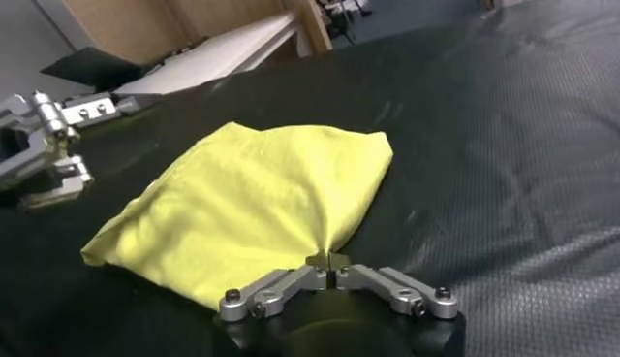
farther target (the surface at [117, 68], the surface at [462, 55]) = the surface at [117, 68]
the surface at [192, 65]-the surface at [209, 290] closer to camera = the surface at [209, 290]
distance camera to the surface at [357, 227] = 250 millimeters
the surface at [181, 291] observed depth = 247 millimeters
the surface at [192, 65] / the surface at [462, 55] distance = 1050 millimeters
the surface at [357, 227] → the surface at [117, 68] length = 1574 millimeters
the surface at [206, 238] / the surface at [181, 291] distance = 45 millimeters
